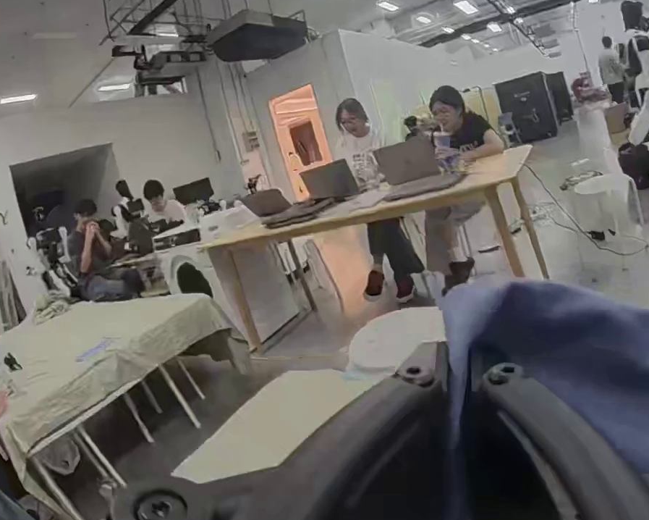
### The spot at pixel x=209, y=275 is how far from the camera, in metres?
2.492 m

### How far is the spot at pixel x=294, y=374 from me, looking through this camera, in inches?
44.9 in

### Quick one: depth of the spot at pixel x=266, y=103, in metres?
7.740 m

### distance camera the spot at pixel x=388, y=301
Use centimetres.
261.6 cm

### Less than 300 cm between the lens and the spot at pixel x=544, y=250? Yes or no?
yes

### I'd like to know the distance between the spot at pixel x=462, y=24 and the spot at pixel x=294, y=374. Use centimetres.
847.3 cm

